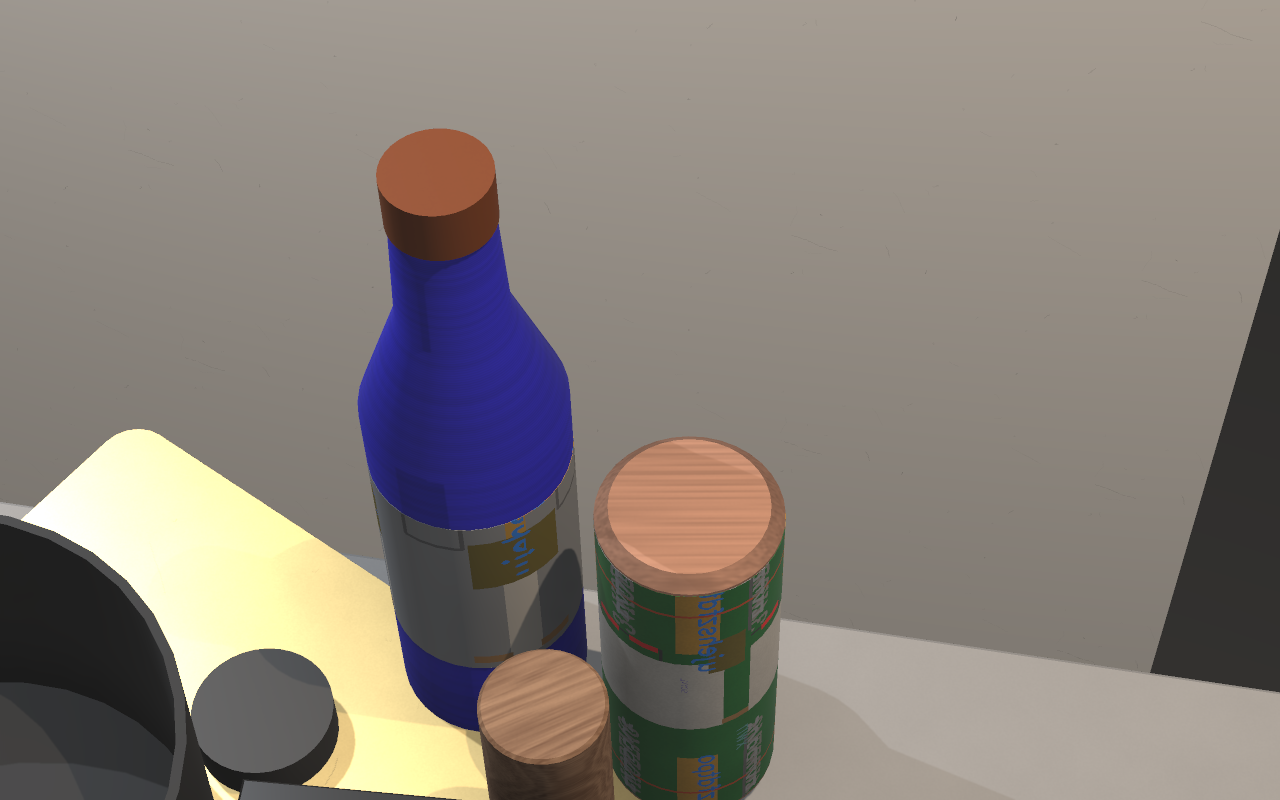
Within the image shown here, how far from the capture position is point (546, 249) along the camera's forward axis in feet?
3.836

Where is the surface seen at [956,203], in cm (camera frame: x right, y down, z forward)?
(14.4, -8.9, 108.9)

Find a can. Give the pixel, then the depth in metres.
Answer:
(690, 617), 0.654 metres

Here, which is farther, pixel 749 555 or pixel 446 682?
pixel 446 682

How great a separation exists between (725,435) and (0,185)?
0.392 m

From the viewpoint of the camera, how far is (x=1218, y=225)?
3.507ft

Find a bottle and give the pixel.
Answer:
(466, 437)

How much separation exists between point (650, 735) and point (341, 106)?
0.488 meters

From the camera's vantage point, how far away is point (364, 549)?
1419 mm

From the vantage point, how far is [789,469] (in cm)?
127.6

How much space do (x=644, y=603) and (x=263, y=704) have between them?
0.165 m

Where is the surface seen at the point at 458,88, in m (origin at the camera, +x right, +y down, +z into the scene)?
(-0.082, -0.141, 1.090)

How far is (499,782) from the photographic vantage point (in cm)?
68.2

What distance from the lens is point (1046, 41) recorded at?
1002mm

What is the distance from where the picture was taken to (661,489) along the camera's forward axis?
2.171 ft

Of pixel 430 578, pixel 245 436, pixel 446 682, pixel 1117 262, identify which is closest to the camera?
pixel 430 578

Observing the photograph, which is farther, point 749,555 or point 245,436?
point 245,436

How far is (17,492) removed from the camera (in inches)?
56.74

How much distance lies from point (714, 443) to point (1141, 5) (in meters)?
0.396
